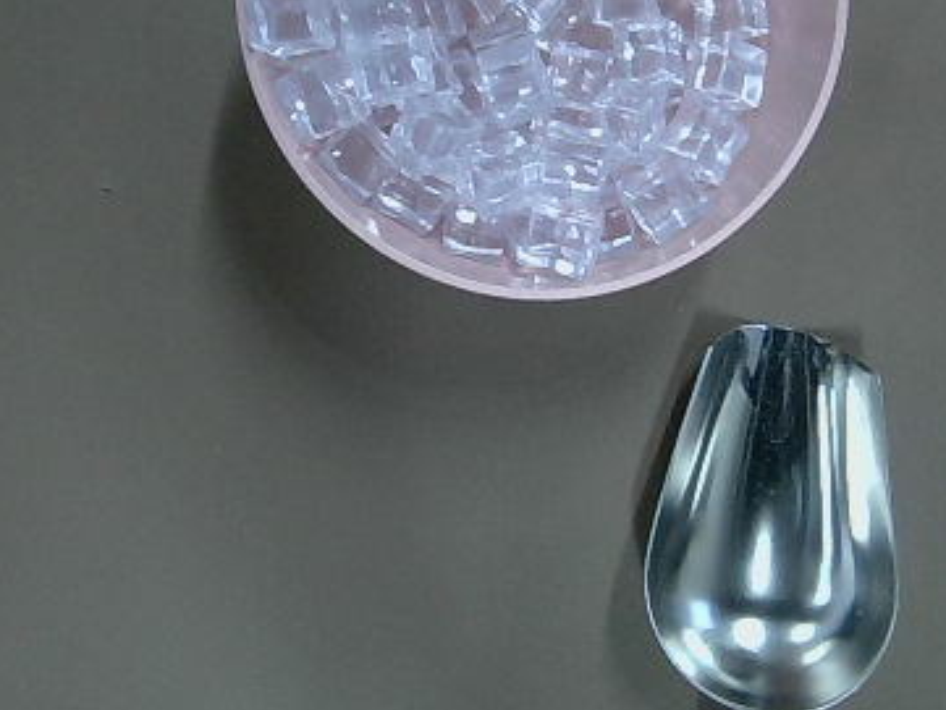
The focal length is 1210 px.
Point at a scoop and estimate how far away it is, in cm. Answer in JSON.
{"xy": [771, 554], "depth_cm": 47.0}
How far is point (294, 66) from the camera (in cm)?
40.0
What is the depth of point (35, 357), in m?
0.487
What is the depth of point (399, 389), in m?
0.492
